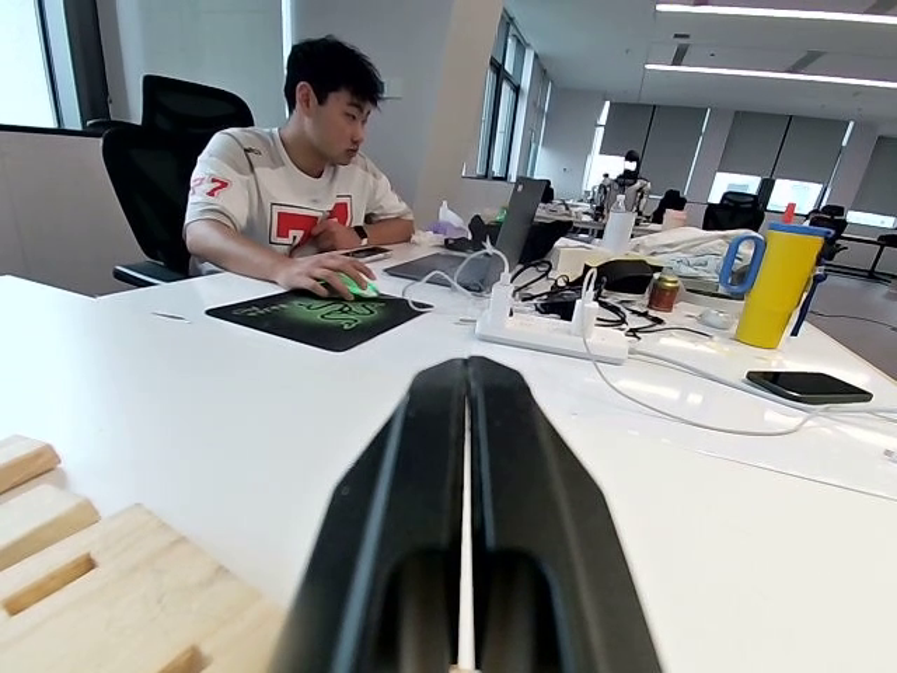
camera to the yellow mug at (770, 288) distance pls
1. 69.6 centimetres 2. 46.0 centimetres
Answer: 1
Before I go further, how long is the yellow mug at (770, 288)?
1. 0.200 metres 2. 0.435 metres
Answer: 1
